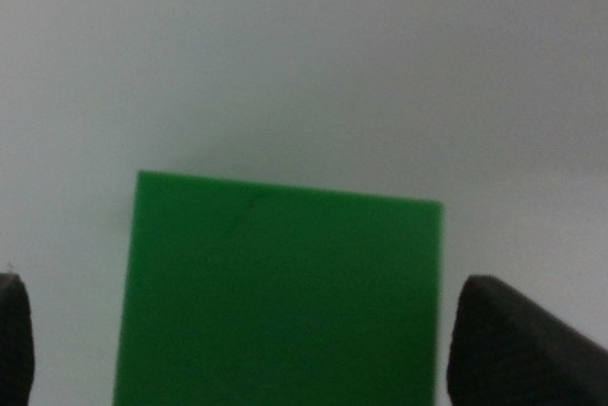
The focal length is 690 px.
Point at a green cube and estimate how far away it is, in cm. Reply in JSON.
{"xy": [279, 322], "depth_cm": 11.7}
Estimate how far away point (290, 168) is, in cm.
15.9
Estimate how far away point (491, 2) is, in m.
0.170
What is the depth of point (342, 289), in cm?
11.9
